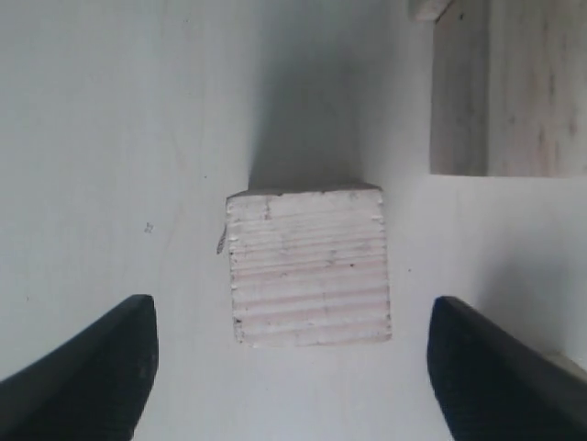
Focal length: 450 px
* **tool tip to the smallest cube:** 3 centimetres.
